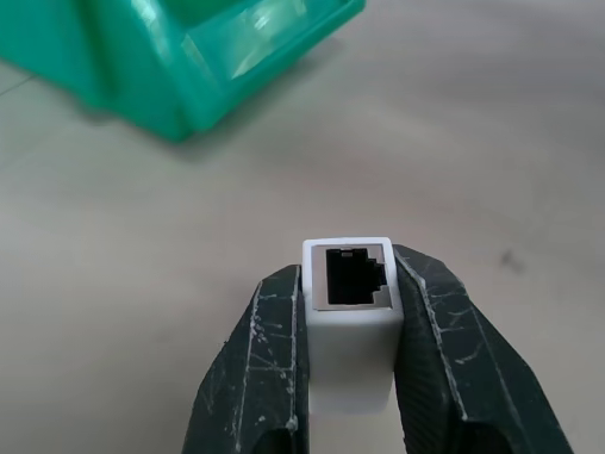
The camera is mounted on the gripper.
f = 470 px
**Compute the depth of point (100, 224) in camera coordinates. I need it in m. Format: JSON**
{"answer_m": 0.149}

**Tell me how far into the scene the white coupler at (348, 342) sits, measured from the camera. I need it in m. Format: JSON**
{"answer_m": 0.081}

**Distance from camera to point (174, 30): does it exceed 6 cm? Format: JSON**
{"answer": true}

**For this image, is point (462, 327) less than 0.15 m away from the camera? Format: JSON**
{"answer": true}

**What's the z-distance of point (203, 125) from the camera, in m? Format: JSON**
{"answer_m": 0.152}

